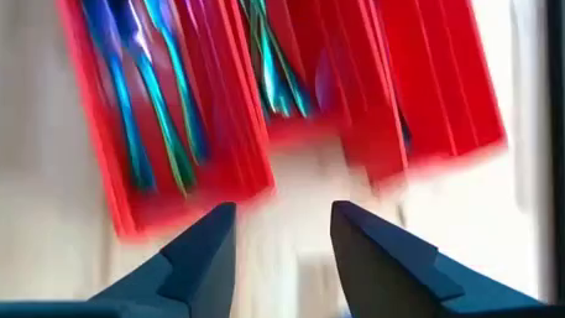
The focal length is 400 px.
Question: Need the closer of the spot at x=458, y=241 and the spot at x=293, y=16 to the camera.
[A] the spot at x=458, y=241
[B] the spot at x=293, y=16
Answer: [B] the spot at x=293, y=16

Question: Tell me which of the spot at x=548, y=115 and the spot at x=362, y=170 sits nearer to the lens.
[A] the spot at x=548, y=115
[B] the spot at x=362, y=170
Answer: [B] the spot at x=362, y=170

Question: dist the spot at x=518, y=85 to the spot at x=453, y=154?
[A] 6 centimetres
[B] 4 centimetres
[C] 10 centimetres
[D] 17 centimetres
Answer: [D] 17 centimetres

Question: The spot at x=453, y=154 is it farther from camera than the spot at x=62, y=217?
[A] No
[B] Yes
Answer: [B] Yes

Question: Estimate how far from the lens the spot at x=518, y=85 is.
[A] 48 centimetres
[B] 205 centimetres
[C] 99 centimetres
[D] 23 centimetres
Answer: [A] 48 centimetres

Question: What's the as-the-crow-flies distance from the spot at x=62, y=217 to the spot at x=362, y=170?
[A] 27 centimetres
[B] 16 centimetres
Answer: [A] 27 centimetres

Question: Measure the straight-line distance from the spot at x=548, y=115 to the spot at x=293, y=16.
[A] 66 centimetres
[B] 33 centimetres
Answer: [B] 33 centimetres

